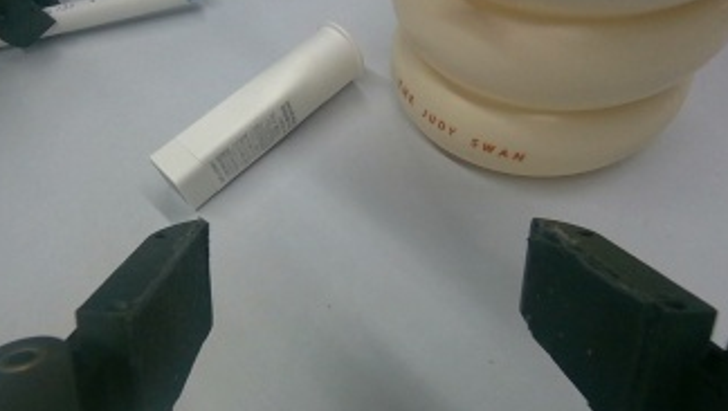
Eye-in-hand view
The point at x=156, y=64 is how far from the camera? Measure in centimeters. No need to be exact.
22 cm
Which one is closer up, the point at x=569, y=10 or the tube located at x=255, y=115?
The point at x=569, y=10
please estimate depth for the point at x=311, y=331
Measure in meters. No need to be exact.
0.15 m
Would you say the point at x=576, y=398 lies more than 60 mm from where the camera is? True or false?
True
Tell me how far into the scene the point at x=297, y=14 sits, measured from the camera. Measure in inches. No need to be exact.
9 in
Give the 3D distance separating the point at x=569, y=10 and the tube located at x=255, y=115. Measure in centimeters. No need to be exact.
10 cm
